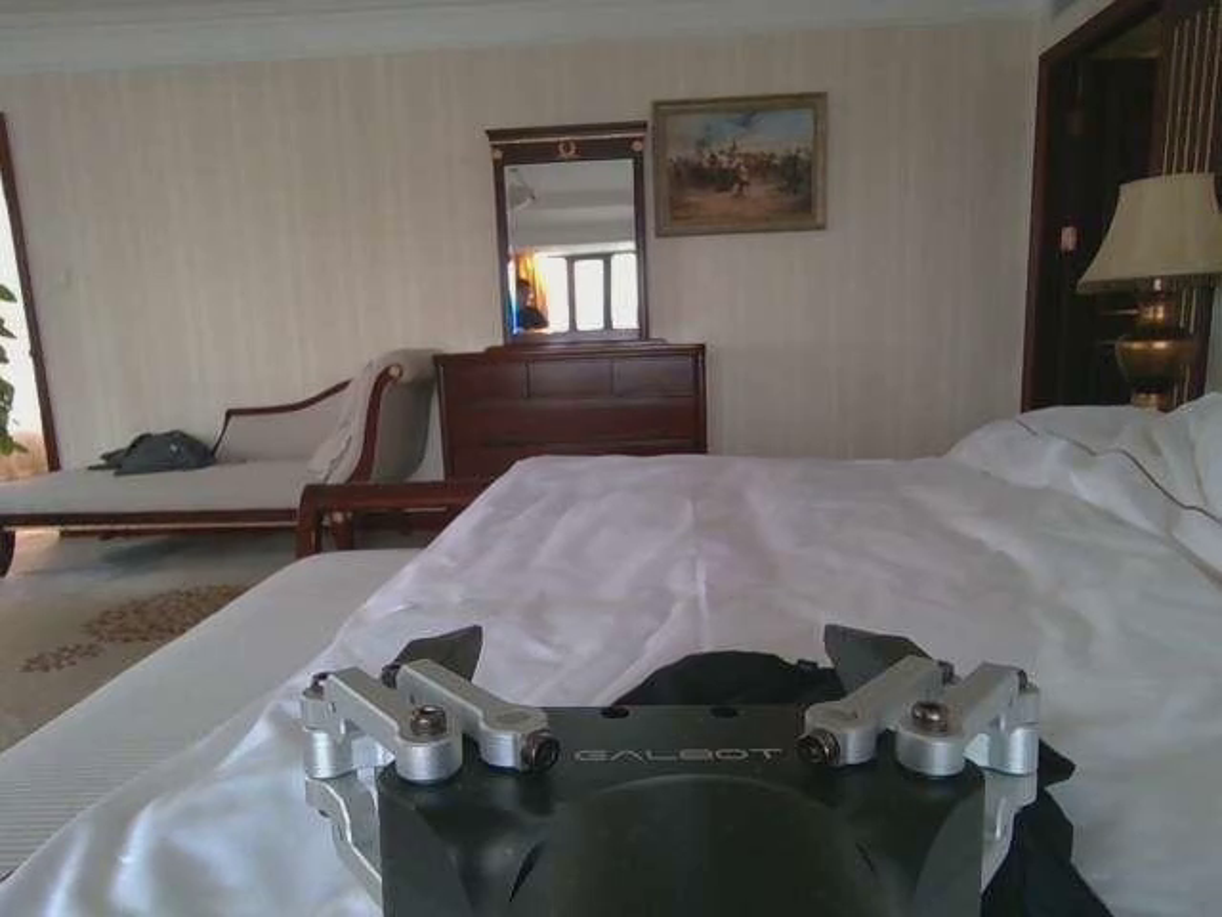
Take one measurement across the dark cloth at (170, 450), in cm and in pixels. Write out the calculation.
Real size ~ 47.6 cm
Endpoints: (103, 457), (209, 447)
Apparent size = sqrt((209 - 103)**2 + (457 - 447)**2) = 106 px
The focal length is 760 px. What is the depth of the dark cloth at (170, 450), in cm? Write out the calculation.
Distance from the camera = focal length * real size / apparent size = 760 * 47.6 / 106 = 341.3 cm
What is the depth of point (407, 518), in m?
3.70
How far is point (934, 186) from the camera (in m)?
3.40
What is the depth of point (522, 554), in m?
1.02
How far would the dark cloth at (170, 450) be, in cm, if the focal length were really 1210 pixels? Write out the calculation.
Distance from the camera = focal length * real size / apparent size = 1210 * 47.6 / 106 = 543.4 cm
